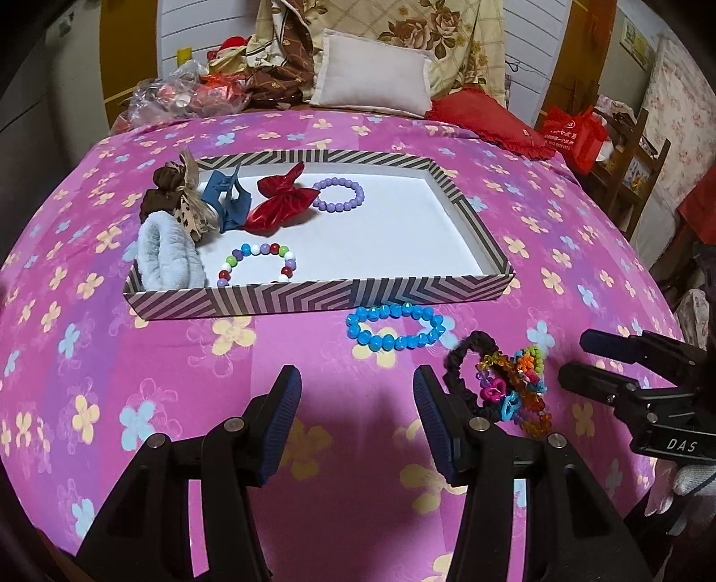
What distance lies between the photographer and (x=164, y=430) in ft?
0.46

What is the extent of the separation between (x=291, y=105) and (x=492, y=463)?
3.158 ft

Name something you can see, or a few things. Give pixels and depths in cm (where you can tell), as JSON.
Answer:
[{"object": "red bow", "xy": [282, 199], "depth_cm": 26.3}, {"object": "purple bead bracelet", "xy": [338, 194]}, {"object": "grey scrunchie", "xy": [165, 257], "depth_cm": 17.1}, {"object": "multicoloured bead bracelet", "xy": [257, 264]}, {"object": "striped shallow box", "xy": [313, 297], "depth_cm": 19.5}, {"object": "brown leopard scrunchie", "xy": [174, 190], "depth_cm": 22.1}]

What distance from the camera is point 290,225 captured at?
0.886ft

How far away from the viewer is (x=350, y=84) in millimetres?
687

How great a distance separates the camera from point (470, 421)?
0.255 feet

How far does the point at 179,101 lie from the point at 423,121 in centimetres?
75.3

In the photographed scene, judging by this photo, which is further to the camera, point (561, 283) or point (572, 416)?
point (561, 283)

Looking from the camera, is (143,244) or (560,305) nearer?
(143,244)

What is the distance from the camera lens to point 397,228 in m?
0.29

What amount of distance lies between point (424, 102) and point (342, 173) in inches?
26.67

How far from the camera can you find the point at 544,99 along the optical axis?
33.63 inches

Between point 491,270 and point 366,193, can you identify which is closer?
point 491,270

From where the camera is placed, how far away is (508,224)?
34.0 centimetres

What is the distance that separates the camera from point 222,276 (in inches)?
8.35

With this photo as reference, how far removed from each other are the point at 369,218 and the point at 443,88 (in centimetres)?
93.2

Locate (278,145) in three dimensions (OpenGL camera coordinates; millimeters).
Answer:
(-139, 267, -407)

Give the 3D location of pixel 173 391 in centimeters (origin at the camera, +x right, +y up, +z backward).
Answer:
(-13.2, -6.5, -15.7)
